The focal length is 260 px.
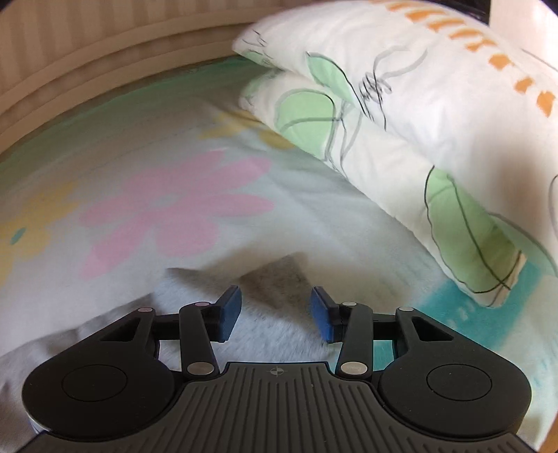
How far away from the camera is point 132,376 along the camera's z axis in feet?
0.17

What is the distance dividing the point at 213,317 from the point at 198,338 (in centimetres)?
2.2

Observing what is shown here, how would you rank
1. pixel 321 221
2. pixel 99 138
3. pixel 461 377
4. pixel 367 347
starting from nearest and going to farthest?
pixel 461 377 < pixel 367 347 < pixel 321 221 < pixel 99 138

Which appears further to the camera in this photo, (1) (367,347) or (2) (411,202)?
(2) (411,202)

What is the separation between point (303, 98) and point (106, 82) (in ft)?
2.74

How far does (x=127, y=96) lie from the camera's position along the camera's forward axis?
693 mm

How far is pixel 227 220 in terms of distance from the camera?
11.30 inches

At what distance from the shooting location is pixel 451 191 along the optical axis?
0.668ft

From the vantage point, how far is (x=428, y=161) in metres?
0.21

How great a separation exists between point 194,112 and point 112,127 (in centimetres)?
23.9

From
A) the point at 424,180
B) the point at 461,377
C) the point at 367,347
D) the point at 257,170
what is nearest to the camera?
the point at 461,377

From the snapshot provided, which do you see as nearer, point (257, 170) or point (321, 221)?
point (321, 221)

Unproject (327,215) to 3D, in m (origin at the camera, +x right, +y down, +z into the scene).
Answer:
(0.054, -0.028, 0.284)

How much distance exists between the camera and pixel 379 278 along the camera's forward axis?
0.23 metres

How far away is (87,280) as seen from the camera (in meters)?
0.24

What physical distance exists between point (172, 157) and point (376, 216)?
32.7cm

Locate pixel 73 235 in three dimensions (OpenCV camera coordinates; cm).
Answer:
(-29.9, -0.8, 29.1)

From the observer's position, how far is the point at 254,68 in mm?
755

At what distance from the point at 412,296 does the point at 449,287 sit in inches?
1.86

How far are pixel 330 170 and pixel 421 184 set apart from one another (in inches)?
5.46

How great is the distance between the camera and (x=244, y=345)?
0.19 m

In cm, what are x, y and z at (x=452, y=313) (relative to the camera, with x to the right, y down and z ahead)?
(16.4, 6.8, 20.0)

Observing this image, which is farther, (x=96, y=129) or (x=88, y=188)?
(x=96, y=129)
